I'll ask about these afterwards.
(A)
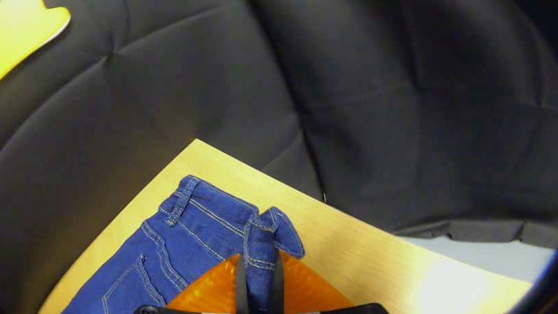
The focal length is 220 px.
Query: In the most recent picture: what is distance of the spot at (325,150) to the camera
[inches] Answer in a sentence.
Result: The camera sees the spot at (325,150) at a depth of 25.1 in.
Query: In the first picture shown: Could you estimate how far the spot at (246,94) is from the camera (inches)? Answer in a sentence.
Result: The picture puts the spot at (246,94) at a depth of 18.6 in.
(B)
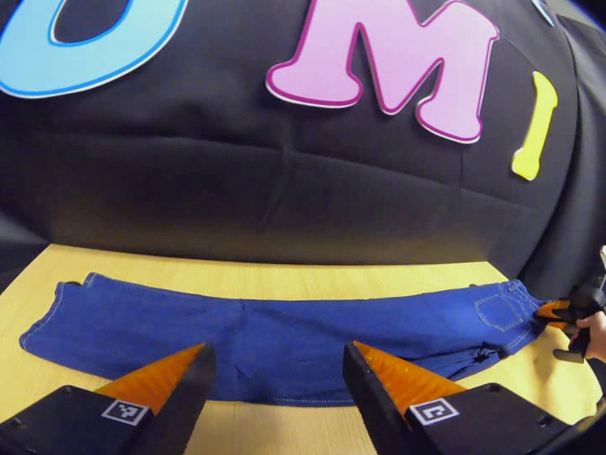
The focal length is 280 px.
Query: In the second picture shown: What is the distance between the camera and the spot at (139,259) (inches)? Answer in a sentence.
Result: Measured from the camera, the spot at (139,259) is 17.8 in away.
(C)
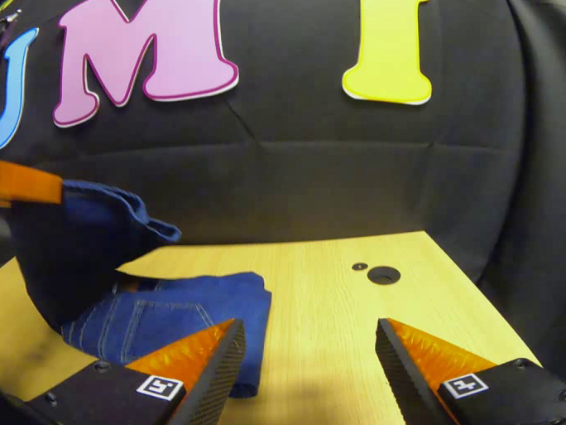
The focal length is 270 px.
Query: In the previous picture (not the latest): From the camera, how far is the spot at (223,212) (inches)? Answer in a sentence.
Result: Along the camera's viewing axis, the spot at (223,212) is 16.0 in out.
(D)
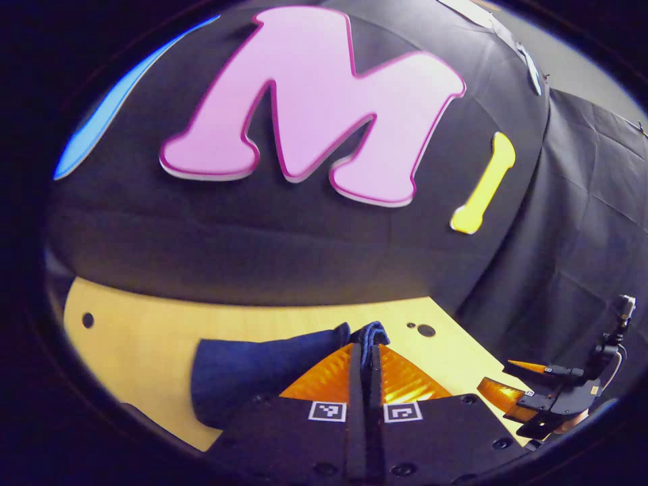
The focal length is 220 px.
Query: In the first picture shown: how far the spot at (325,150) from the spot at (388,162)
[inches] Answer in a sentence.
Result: Between the spot at (325,150) and the spot at (388,162), the distance is 7.5 in.
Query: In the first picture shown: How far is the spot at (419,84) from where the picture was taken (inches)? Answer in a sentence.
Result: Looking through the camera, the spot at (419,84) is about 15.5 in away.
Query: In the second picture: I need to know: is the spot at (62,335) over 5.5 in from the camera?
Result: yep
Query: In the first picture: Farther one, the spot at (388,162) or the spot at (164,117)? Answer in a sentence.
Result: Between the spot at (388,162) and the spot at (164,117), the one lying at greater depth is the spot at (388,162).
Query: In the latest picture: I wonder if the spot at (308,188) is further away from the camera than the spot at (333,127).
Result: yep
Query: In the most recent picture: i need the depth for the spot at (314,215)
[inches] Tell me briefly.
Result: The spot at (314,215) is at a depth of 10.5 in.
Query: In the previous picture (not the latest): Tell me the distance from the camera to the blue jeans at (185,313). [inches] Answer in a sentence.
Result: The distance between the lens and the blue jeans at (185,313) is 12.9 in.
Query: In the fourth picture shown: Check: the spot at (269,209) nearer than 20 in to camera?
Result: yep
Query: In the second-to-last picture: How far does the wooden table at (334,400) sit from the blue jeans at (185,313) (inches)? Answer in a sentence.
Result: The actual distance between the blue jeans at (185,313) and the wooden table at (334,400) is close to 9.0 in.
